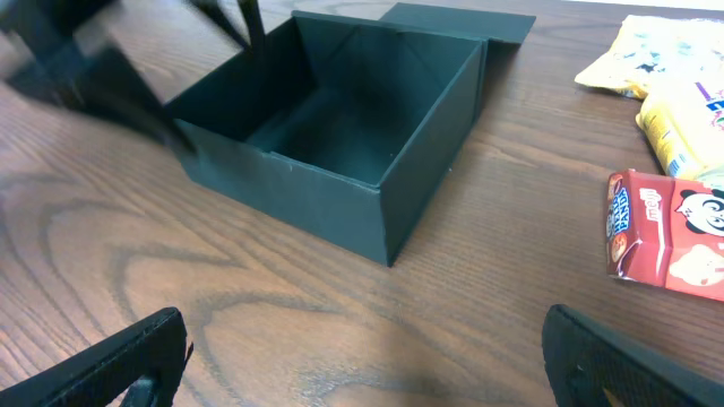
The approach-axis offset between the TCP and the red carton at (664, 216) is 0.111m.
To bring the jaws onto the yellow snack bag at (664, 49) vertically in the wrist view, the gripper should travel 0.060m up.
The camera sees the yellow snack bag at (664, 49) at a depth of 0.339m.
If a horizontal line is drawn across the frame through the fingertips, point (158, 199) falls above it.
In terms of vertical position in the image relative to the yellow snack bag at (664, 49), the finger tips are further down.
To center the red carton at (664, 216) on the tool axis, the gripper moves 0.171m right and 0.021m down.
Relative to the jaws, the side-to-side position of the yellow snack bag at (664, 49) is 0.283m right.
